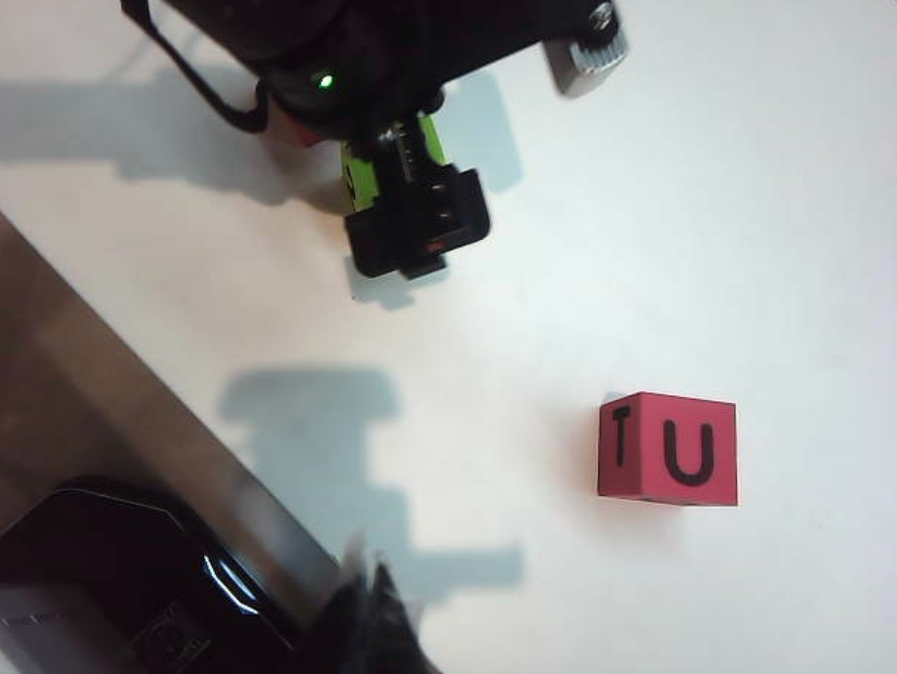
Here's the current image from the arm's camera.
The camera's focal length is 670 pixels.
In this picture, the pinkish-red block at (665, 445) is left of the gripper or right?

Right.

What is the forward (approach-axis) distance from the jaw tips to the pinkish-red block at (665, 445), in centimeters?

18.9 cm.

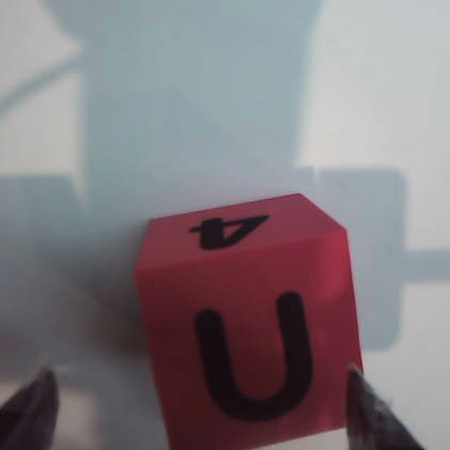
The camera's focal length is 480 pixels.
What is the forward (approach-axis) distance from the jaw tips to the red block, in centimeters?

2.4 cm.

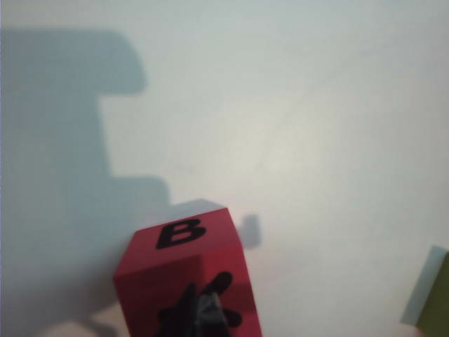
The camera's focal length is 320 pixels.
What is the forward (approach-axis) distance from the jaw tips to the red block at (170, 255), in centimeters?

3.0 cm.

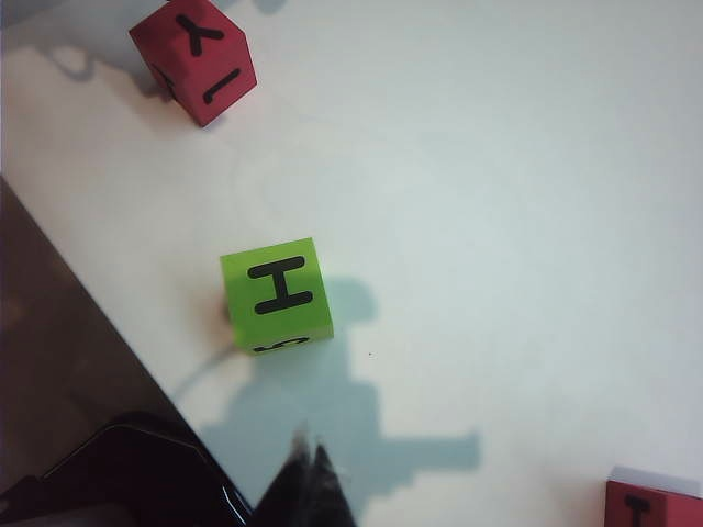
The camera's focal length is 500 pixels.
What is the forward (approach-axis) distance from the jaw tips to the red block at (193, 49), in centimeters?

25.9 cm.

